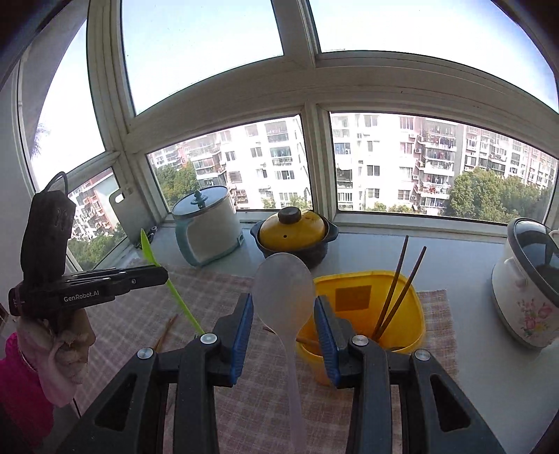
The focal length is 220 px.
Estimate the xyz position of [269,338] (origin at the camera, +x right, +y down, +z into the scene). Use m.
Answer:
(-0.021, 0.168, 0.355)

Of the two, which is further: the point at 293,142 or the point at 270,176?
the point at 270,176

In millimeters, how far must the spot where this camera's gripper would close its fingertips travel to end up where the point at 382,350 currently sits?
70

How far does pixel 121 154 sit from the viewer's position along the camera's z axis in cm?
61.7

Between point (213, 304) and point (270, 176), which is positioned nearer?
point (213, 304)

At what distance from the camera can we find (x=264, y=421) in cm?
23.3

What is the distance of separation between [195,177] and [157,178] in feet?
0.705

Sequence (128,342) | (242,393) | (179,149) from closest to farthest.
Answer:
(242,393) < (128,342) < (179,149)

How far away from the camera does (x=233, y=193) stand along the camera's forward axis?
68.9 centimetres

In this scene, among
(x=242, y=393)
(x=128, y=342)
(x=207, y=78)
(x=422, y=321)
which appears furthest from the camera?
(x=207, y=78)

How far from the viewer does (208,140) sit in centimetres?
58.7

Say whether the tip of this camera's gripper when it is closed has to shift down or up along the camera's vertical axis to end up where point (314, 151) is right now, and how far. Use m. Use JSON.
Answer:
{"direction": "up", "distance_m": 0.256}

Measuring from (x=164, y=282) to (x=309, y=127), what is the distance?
0.439 m

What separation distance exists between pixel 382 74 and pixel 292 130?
0.271 meters

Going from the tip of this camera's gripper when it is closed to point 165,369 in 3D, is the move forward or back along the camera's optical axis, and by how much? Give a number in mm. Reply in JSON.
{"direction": "back", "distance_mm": 66}

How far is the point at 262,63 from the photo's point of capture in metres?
0.361

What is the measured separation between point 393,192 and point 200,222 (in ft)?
1.665

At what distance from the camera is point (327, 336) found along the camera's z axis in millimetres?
88

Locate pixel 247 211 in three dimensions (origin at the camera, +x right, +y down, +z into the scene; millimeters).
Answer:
(-113, -106, 711)

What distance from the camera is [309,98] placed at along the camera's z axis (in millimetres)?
386

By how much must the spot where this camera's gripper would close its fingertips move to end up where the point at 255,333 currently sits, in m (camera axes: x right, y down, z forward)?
(-0.049, 0.128, 0.238)

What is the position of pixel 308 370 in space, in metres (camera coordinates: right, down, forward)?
(0.042, 0.199, 0.294)

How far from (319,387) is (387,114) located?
57.0 centimetres

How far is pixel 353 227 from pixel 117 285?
55.8 centimetres

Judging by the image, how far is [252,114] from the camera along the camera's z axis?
1.514 feet

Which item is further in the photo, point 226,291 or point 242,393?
point 226,291

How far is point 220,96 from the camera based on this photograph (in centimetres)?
43.3
